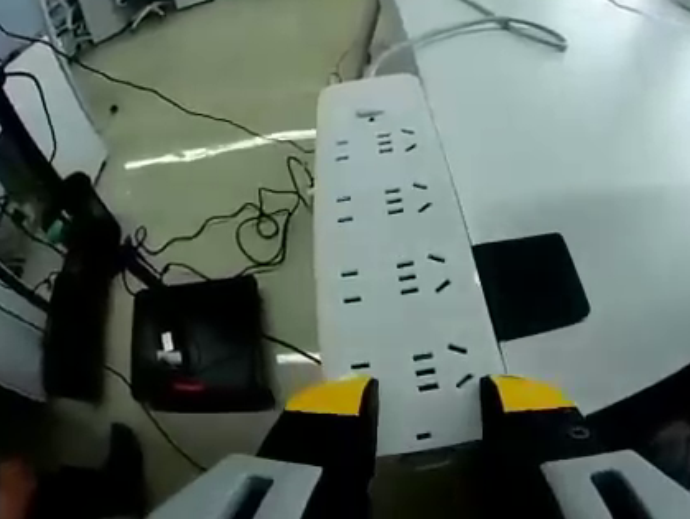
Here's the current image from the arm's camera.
From the viewpoint of this shot, is the spot at pixel (191, 162) under 3 metres away? Answer yes or no. -> yes
Let me know the depth of the spot at pixel (559, 330). (Unit: meters) Roughly is fine. Number only. -> 0.14
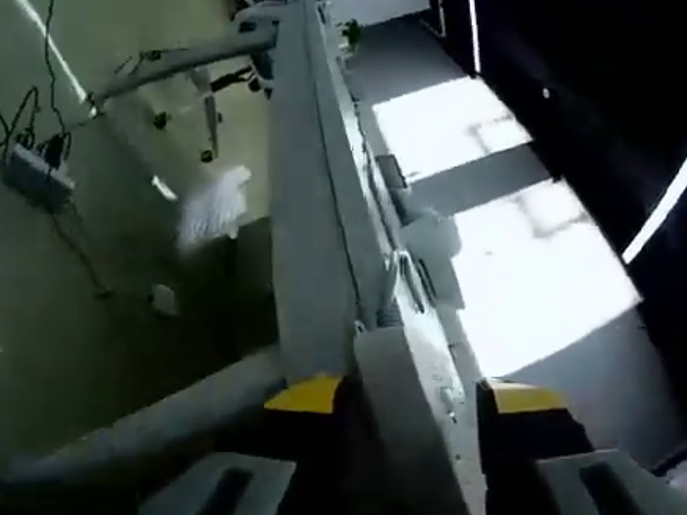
From the viewpoint of this shot, is the spot at pixel (558, 189) under 7 metres away? Answer yes or no. -> yes
Let me know the depth of the spot at pixel (477, 43). (Unit: meters) Roughly is fine. Number only. -> 3.65
